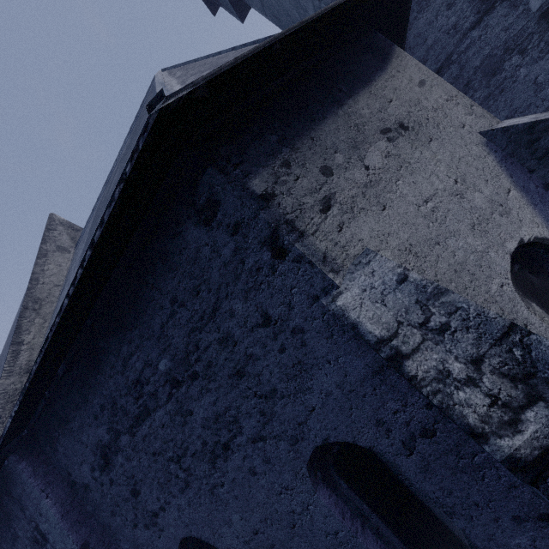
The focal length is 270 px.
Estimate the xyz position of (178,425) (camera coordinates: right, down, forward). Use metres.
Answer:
(-1.27, 1.99, 3.63)

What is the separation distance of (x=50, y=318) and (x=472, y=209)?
8.83 metres

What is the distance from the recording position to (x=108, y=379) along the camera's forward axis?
3969 millimetres

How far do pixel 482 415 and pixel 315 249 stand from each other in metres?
1.73

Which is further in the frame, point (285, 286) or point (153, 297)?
point (153, 297)

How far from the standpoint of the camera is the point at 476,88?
17.6 ft

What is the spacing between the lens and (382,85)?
11.6ft

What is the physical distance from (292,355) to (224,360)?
85 cm

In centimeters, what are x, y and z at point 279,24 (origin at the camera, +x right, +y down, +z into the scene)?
(15, -811, 891)

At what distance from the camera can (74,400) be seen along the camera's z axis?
4340mm

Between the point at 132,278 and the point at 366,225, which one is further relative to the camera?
the point at 132,278

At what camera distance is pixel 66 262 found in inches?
332

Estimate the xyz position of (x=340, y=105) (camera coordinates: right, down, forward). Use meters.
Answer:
(0.81, -2.05, 3.35)

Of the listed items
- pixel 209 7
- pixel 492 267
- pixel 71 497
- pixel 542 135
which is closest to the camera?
pixel 492 267

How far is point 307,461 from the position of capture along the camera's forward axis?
9.97 feet

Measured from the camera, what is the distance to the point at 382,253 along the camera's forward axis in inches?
109

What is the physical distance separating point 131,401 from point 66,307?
1653 millimetres

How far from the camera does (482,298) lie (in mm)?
2727

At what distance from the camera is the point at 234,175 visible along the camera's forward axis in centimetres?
285

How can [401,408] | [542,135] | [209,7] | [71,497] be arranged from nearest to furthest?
[401,408]
[542,135]
[71,497]
[209,7]

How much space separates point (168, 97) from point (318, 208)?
5.34ft

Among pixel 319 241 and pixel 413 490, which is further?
pixel 413 490

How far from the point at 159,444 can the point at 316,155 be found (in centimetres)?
431
